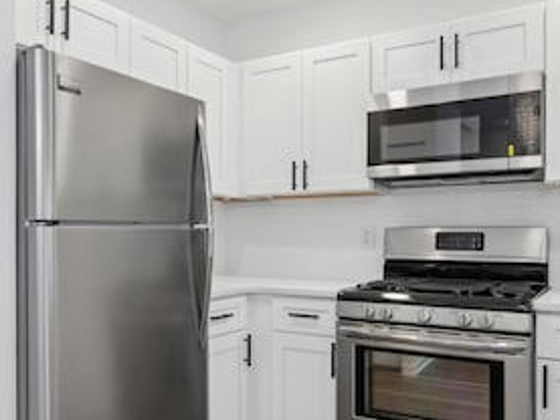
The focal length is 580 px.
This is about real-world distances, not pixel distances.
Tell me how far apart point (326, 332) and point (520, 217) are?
1140 millimetres

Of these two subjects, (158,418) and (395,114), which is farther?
(395,114)

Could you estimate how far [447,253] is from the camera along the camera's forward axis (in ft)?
9.94

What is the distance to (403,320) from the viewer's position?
2.51m

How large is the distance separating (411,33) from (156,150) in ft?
4.98

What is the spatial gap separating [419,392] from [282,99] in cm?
177

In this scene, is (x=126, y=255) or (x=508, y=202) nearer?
(x=126, y=255)

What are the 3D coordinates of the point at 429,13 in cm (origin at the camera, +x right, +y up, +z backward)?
(83, 109, -329)

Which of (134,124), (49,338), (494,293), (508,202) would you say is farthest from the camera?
(508,202)

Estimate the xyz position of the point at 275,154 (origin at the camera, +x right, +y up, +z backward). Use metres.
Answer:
(-0.02, 0.32, -3.38)

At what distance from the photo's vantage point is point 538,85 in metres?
2.61

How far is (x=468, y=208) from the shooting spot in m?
3.05

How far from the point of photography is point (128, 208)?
2.02 m

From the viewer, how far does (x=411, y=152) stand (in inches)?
114

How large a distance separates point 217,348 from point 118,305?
86 cm

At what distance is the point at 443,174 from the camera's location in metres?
2.82

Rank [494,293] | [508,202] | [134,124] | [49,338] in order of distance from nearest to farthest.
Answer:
[49,338]
[134,124]
[494,293]
[508,202]

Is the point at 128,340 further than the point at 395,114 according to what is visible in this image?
No

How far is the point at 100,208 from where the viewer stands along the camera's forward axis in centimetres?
191

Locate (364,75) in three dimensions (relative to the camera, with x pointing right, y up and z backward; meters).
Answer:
(0.44, 0.70, -3.08)

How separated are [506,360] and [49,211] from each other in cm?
177

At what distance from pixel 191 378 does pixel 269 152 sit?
60.1 inches

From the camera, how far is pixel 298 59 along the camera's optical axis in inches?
130
